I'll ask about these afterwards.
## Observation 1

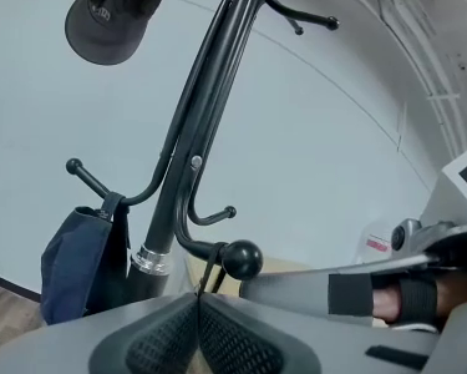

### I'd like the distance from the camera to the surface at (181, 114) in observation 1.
7.9 inches

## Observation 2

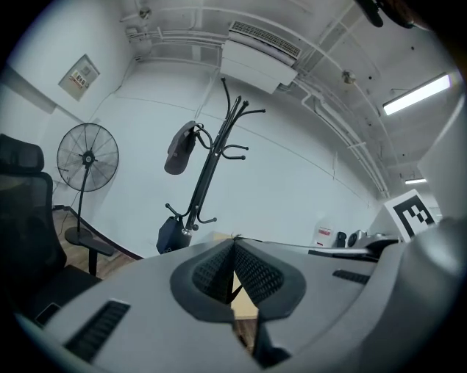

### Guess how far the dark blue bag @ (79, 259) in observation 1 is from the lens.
6.4 inches

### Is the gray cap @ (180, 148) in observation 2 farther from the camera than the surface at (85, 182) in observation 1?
Yes

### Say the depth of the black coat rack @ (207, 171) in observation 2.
19.4 inches

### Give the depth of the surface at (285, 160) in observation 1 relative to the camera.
49.6 inches

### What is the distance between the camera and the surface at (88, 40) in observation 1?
7.1 inches

